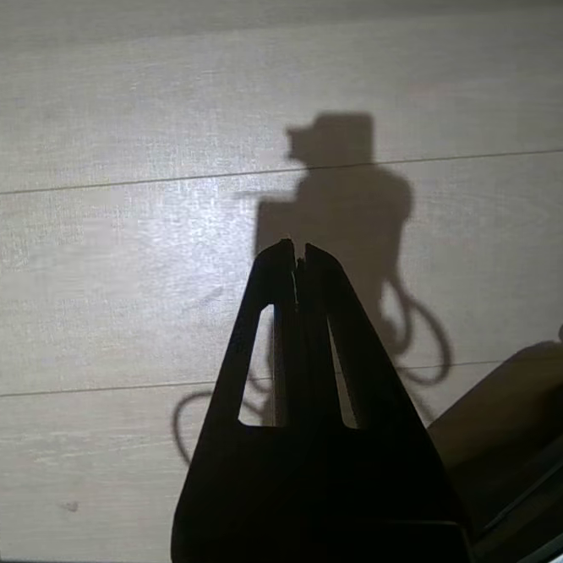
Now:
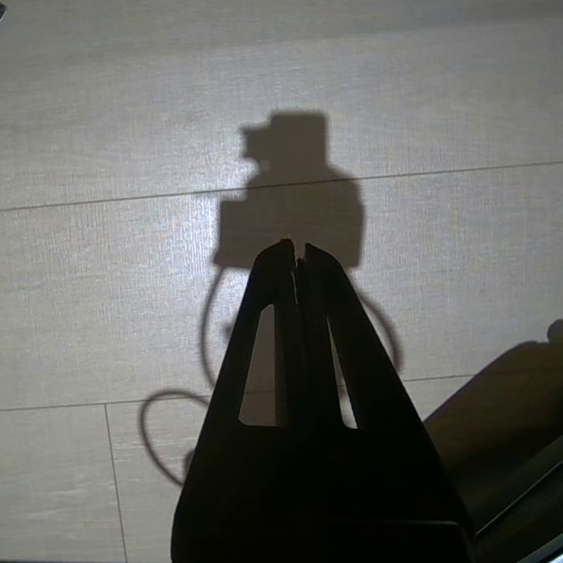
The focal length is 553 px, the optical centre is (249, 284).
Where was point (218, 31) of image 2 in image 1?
[74, 28]
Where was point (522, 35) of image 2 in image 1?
[375, 35]
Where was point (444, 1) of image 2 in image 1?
[297, 0]
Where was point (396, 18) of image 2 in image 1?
[249, 16]
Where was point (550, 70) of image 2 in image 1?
[405, 70]
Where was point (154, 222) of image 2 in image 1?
[16, 218]
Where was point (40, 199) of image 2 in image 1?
out of view
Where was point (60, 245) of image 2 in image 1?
out of view
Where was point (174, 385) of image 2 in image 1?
[40, 380]
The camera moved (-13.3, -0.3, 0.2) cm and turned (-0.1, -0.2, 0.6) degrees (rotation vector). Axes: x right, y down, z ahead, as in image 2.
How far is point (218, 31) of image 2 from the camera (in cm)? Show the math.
In image 1: (74, 28)
Lens distortion: small
With the camera's turn undone = (74, 28) rotated by (0.1, 0.2, -0.6) degrees = (73, 29)
Parallax in x = 73 − 218 = -145 px
Pixels from centre = 73 − 249 = -176 px
Depth = (focal length × move right − pixels from centre × move ahead) / parallax = (553 × (-13.3) − (-176) × 0.2) / (-145) = (-7354.9 − (-35.2)) / (-145) = -7319.7 / (-145) = 50.5 cm
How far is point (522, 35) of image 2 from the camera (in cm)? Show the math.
In image 1: (375, 35)
Lens distortion: small
With the camera's turn undone = (375, 35) rotated by (0.1, 0.2, -0.6) degrees = (375, 32)
Parallax in x = 375 − 522 = -147 px
Pixels from centre = 375 − 249 = 126 px
Depth = (focal length × move right − pixels from centre × move ahead) / parallax = (553 × (-13.3) − 126 × 0.2) / (-147) = (-7354.9 − 25.2) / (-147) = -7380.1 / (-147) = 50.2 cm
